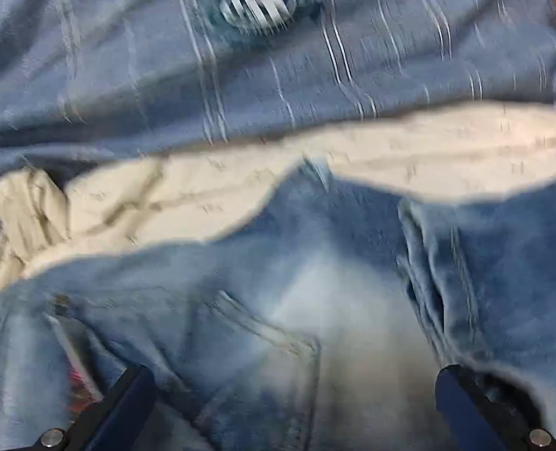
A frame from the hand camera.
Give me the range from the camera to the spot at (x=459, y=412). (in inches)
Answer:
Roughly 3.1 in.
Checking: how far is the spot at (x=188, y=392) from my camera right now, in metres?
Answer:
Roughly 0.121 m.
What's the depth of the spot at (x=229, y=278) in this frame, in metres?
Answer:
Roughly 0.174 m.
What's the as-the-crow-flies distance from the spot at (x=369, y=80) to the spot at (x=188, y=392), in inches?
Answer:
Roughly 14.8 in.
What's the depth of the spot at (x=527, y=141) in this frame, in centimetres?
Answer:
Roughly 28.4 cm.
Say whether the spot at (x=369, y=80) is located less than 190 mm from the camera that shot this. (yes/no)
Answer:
No.
